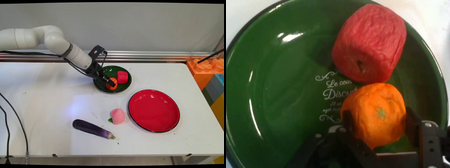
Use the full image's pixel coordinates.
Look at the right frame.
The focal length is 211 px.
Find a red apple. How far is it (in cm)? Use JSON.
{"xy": [369, 42], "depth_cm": 18.9}
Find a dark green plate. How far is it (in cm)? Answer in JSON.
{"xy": [278, 87], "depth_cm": 22.4}
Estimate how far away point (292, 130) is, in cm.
21.3
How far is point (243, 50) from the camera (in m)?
0.211
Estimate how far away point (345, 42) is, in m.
0.192
